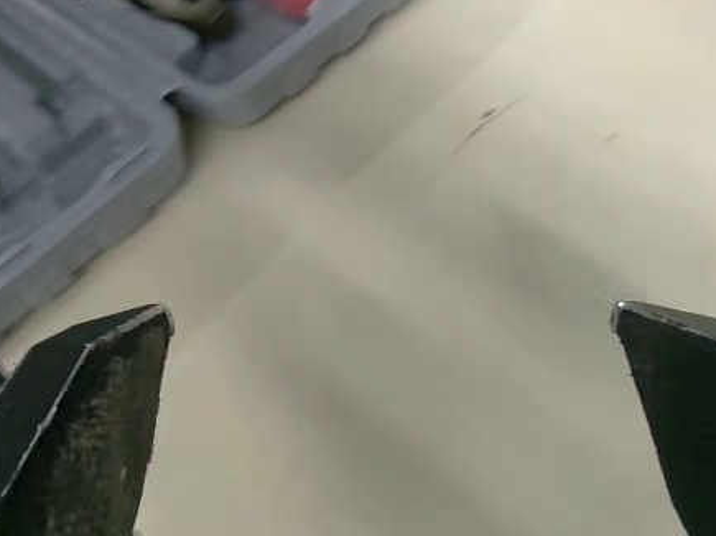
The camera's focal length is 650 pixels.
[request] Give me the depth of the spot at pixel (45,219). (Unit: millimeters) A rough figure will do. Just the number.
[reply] 182
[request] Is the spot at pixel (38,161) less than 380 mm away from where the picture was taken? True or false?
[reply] True
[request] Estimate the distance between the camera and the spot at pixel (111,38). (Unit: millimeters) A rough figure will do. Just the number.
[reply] 212
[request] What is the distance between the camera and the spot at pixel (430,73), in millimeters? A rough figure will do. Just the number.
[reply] 214
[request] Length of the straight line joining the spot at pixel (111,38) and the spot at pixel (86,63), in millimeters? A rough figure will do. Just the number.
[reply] 13
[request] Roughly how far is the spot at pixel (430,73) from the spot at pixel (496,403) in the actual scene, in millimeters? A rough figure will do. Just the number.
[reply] 114
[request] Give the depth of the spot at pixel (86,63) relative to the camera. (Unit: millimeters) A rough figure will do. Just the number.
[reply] 207
